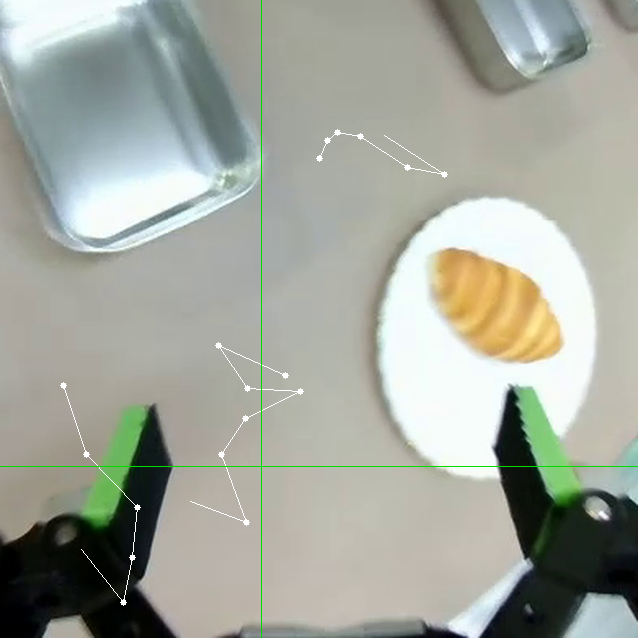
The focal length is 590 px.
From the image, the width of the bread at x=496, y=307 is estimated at 69 millimeters.
